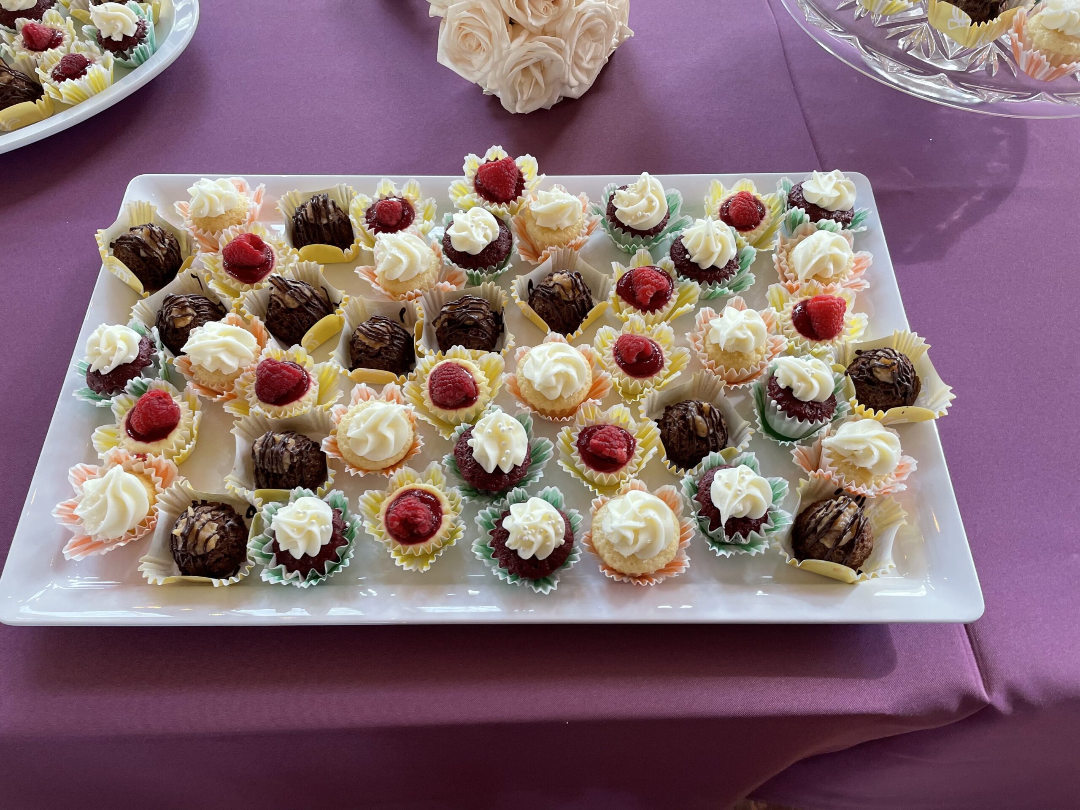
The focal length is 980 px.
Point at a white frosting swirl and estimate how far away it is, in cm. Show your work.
Pixel: (865, 446)
Endpoints: (826, 436), (899, 456)
Apparent span = √((899 − 826)² + (456 − 436)²) = 76 px
Actual span ≈ 3.8 cm
Depth = focal length × actual span / apparent span = 980 × 3.8 / 76 = 49.0 cm
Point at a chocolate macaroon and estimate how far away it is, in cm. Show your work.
Pixel: (209, 540)
Endpoints: (168, 544), (246, 536)
Apparent span = √((246 − 168)² + (544 − 536)²) = 78 px
Actual span ≈ 3.8 cm
Depth = focal length × actual span / apparent span = 980 × 3.8 / 78 = 47.7 cm
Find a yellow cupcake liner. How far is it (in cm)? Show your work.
Pixel: (879, 526)
Endpoints: (793, 522), (892, 543)
Apparent span = √((892 − 793)² + (543 − 522)²) = 101 px
Actual span ≈ 5.1 cm
Depth = focal length × actual span / apparent span = 980 × 5.1 / 101 = 49.5 cm
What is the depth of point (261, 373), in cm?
51.4
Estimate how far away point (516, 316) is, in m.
0.58
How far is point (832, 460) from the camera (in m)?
0.50
